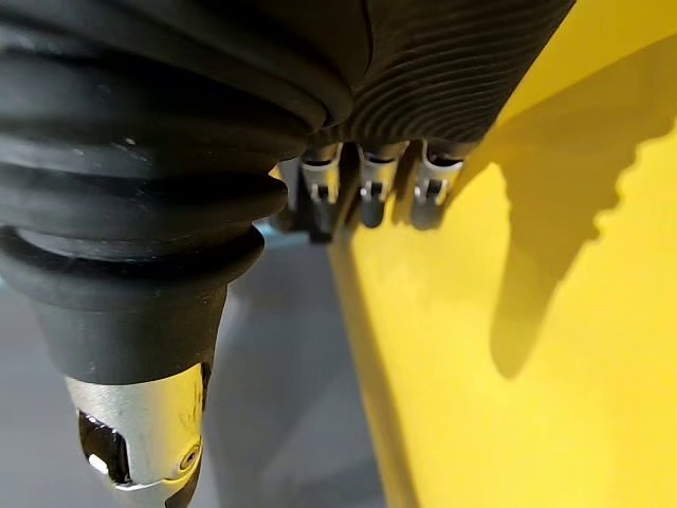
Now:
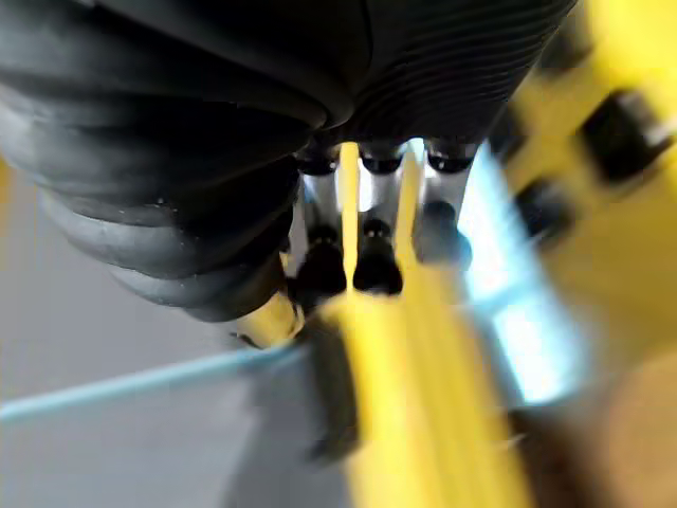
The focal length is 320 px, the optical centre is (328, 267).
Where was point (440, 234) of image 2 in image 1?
moved
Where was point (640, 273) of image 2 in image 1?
out of view
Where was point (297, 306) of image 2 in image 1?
on the gripper
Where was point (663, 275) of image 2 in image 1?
out of view
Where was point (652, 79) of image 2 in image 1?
out of view
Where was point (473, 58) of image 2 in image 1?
on the gripper
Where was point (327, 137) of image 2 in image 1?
on the gripper
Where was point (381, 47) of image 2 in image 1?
on the gripper
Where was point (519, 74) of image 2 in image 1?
on the gripper
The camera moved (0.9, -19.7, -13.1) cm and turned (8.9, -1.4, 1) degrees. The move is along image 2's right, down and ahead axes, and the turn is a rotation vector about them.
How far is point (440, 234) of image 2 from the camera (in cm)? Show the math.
In image 1: it moved, so can't triangulate
Depth ≈ 10.9 cm
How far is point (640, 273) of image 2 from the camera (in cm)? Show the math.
In image 1: out of view, so can't triangulate
Depth ≈ 47.6 cm
